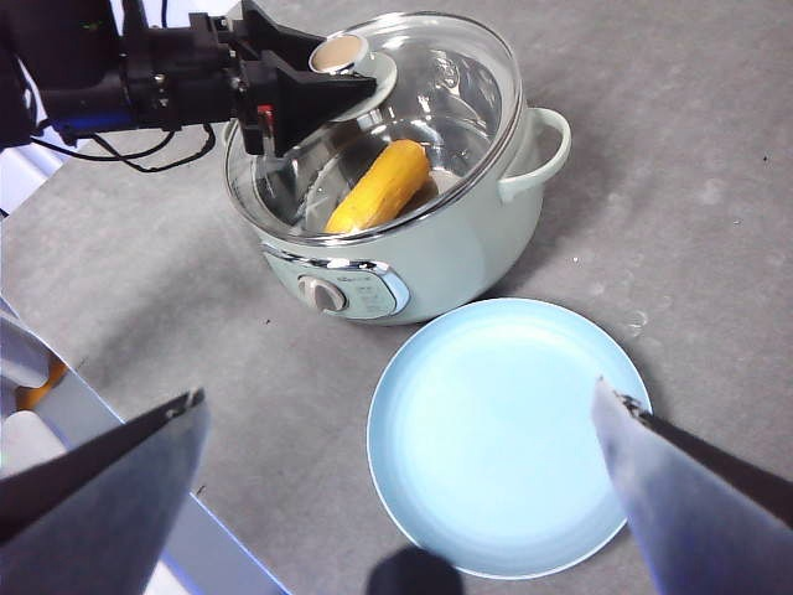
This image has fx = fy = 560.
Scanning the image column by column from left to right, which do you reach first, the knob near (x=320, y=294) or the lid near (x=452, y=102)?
The knob
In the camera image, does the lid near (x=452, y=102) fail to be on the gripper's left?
Yes
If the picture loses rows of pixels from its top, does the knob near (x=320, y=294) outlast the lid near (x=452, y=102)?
Yes
